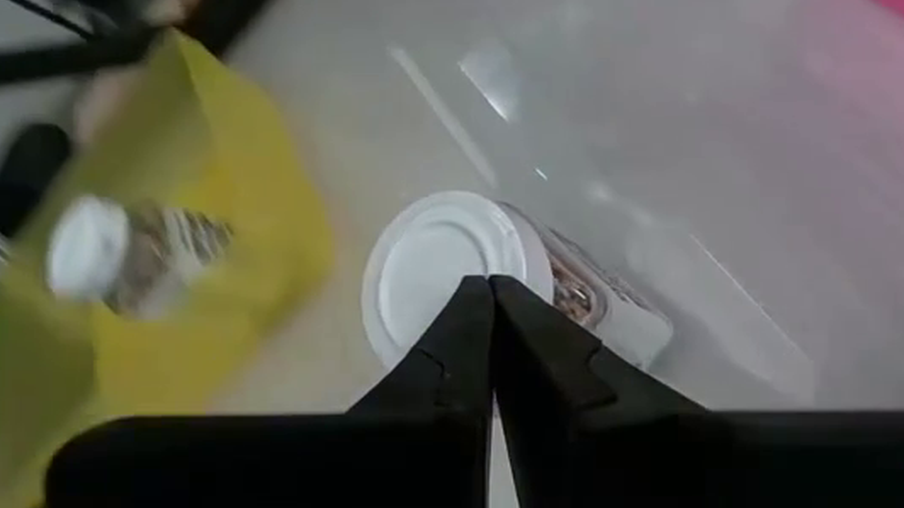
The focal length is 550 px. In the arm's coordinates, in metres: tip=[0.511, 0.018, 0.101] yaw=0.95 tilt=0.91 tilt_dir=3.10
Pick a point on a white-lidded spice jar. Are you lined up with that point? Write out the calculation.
White-lidded spice jar: pixel (129, 254)
Where the gripper would land if lowered vertically: (637, 344)
Gap right in the picture: about -0.197 m
Gap up in the picture: about 0.045 m
Picture right, in the arm's axes = (cos(yaw), sin(yaw)) = (cos(0.95), sin(0.95)) = (0.582, 0.813)
Picture up, in the arm's axes = (-sin(yaw), cos(yaw)) = (-0.813, 0.582)
Move = gap right * picture right + gap up * picture up = -0.197 * (0.582, 0.813) + 0.045 * (-0.813, 0.582) = (-0.151, -0.134) m
Goal = tip + move = (0.511, 0.018) + (-0.151, -0.134) = (0.360, -0.116) m
Distance to move = sqrt((-0.151)^2 + (-0.134)^2) = 0.202 m
Lined up (within 0.02 m)? 0.202 >= 0.02, so no
